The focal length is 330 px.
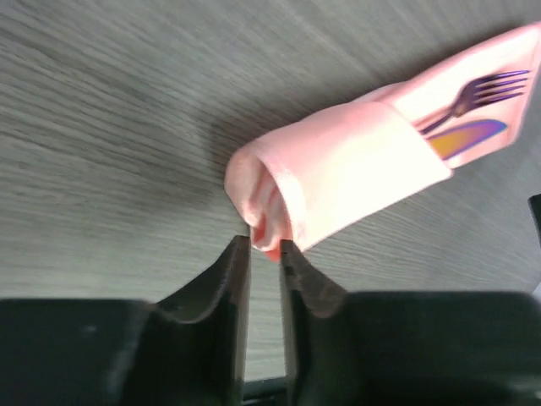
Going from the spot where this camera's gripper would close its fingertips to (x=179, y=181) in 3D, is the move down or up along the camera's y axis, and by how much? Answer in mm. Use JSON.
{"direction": "up", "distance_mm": 29}

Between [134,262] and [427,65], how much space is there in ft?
0.68

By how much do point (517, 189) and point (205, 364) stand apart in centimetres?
43.5

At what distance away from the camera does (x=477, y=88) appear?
0.23 m

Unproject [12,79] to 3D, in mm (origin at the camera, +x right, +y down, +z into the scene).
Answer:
(-83, -40, 106)

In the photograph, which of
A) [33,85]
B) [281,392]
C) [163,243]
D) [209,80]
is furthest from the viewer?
[281,392]

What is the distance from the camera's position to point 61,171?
12.4cm

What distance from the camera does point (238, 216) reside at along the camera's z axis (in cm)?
17.8

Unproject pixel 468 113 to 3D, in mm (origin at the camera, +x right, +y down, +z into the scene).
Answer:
(143, -66, 237)

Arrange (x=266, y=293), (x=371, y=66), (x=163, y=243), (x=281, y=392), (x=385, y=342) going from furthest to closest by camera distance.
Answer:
(x=281, y=392)
(x=266, y=293)
(x=371, y=66)
(x=163, y=243)
(x=385, y=342)

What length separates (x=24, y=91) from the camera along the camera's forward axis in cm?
10.9

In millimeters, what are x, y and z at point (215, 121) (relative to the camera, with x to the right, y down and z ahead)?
(-25, -37, 149)

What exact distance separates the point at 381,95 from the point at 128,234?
5.87 inches

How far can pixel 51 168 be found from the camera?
0.12 m

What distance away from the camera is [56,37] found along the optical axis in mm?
107

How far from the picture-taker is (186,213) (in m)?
0.16

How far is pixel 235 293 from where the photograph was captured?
86 millimetres

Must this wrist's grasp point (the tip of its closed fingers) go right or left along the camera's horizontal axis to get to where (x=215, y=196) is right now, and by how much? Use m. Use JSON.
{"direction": "left", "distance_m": 0.024}

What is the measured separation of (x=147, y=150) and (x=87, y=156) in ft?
0.07

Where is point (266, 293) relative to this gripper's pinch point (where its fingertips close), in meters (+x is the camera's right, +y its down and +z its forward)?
(0.000, 0.040, 0.069)

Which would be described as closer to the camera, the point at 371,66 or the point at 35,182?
the point at 35,182

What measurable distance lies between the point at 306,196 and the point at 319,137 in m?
0.03

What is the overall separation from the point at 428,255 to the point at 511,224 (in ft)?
0.58

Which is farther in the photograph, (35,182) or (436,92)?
(436,92)

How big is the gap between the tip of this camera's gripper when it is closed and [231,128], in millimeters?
56

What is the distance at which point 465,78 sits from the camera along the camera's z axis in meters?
0.21

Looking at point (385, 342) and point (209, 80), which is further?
point (209, 80)
